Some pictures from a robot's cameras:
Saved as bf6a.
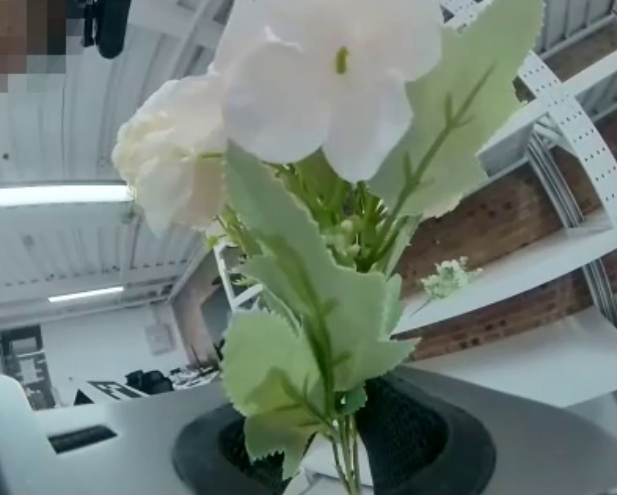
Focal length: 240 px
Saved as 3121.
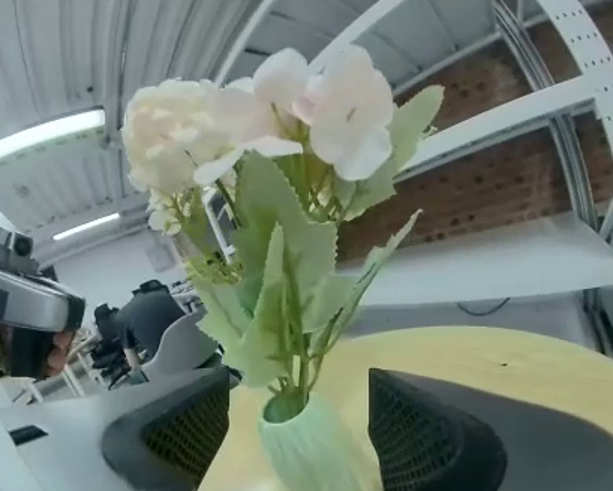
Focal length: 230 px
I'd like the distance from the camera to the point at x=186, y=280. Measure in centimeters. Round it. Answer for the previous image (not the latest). 437
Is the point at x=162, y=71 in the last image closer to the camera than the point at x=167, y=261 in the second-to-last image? Yes
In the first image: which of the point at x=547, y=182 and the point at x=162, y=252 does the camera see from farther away point at x=162, y=252
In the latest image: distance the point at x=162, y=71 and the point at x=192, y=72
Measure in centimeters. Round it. 32
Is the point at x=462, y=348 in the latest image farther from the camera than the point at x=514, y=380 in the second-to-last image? No
